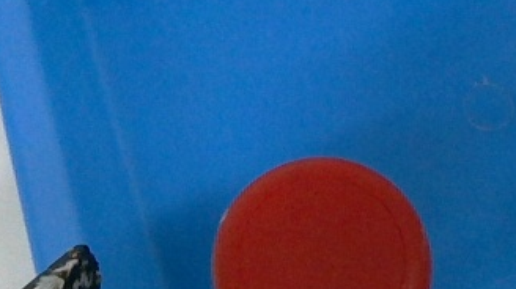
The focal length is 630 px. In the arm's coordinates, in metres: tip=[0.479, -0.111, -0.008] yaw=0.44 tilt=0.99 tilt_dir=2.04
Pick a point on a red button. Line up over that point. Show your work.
Red button: pixel (323, 267)
Where the gripper would land: (365, 272)
Gap right in the image ≈ -0.008 m
Gap up in the image ≈ 0.000 m
Image right, in the arm's axes = (cos(yaw), sin(yaw)) = (cos(0.44), sin(0.44)) = (0.905, 0.426)
Image up, in the arm's axes = (-sin(yaw), cos(yaw)) = (-0.426, 0.905)
Move = gap right × image right + gap up × image up = -0.008 × (0.905, 0.426) + 0.000 × (-0.426, 0.905) = (-0.007, -0.003) m
New position = tip + move = (0.479, -0.111) + (-0.007, -0.003) = (0.472, -0.114) m
Length of the move = √((-0.007)² + (-0.003)²) = 0.008 m
Lined up before the move (within 0.02 m)? 0.008 < 0.02, so yes
